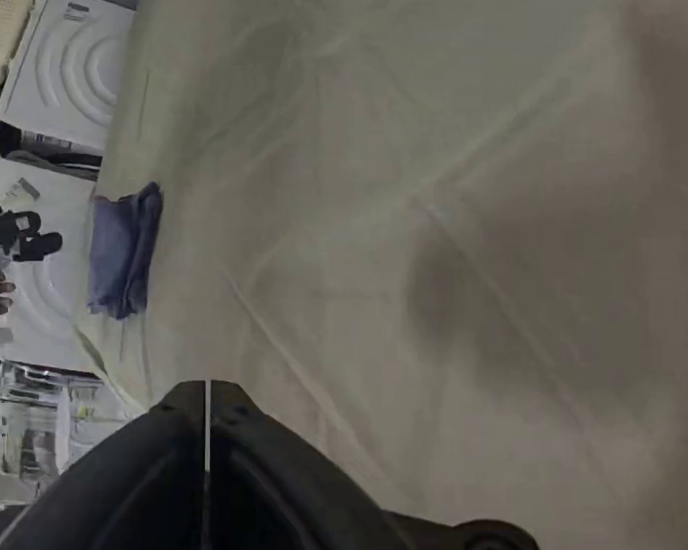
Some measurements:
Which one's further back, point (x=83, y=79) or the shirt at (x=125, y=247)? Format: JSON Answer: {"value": "point (x=83, y=79)"}
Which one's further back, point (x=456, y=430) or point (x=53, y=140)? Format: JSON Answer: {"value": "point (x=53, y=140)"}
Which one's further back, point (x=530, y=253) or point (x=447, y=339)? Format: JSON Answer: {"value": "point (x=447, y=339)"}
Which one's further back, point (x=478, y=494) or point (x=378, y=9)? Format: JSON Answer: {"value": "point (x=378, y=9)"}
